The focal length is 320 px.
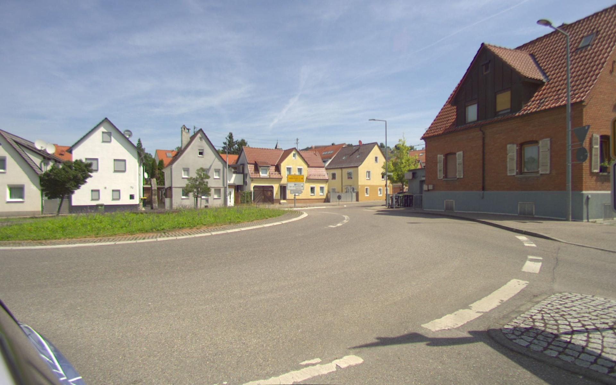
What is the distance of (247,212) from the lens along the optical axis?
14.1 metres

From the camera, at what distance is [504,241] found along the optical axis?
312 inches

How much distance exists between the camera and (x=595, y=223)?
1116cm

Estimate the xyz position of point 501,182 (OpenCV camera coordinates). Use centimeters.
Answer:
(1004, -44, 1617)

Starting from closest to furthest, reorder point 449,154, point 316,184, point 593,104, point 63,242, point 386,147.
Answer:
1. point 63,242
2. point 593,104
3. point 449,154
4. point 386,147
5. point 316,184

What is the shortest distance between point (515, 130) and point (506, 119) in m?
0.71

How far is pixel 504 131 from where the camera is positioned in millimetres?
15995

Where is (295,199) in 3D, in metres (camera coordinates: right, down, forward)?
(-1.12, 1.10, 44.15)

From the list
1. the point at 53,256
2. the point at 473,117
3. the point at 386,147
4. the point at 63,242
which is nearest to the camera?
the point at 53,256

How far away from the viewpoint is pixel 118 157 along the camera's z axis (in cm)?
3223

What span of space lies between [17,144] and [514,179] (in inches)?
1561

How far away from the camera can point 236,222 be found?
37.9 feet

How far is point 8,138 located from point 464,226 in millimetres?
37281

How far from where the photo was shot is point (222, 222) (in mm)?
11394

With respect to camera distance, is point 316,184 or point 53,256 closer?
point 53,256

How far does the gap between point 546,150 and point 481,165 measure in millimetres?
3426

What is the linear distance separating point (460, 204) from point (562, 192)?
5.53 meters

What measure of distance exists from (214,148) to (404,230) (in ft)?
101

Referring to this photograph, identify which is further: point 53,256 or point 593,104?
point 593,104

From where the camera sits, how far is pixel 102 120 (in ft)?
103

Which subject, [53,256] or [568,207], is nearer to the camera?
[53,256]

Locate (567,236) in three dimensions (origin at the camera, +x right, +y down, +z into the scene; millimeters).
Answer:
(6989, 1150, 8459)

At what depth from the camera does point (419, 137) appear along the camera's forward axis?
21524mm
